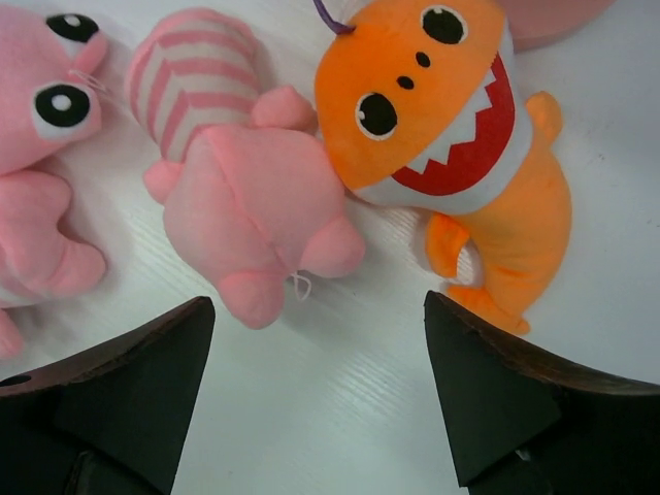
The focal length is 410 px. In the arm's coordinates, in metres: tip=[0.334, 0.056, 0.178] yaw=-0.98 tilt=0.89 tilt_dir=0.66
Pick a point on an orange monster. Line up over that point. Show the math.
Orange monster: pixel (429, 129)
Going straight down, the gripper lands at: (342, 280)
Error right in the image ≈ 0.049 m
Error up in the image ≈ 0.077 m
Image right, in the arm's axes = (cos(yaw), sin(yaw)) = (cos(-0.98), sin(-0.98)) = (0.557, -0.830)
Image up, in the arm's axes = (-sin(yaw), cos(yaw)) = (0.830, 0.557)
Move = error right × image right + error up × image up = 0.049 × (0.557, -0.830) + 0.077 × (0.830, 0.557) = (0.091, 0.002) m
Goal = tip + move = (0.334, 0.056) + (0.091, 0.002) = (0.425, 0.058) m
Distance to move = √(0.091² + 0.002²) = 0.091 m
Lined up to begin with (within 0.02 m)? 0.091 ≥ 0.02, so no
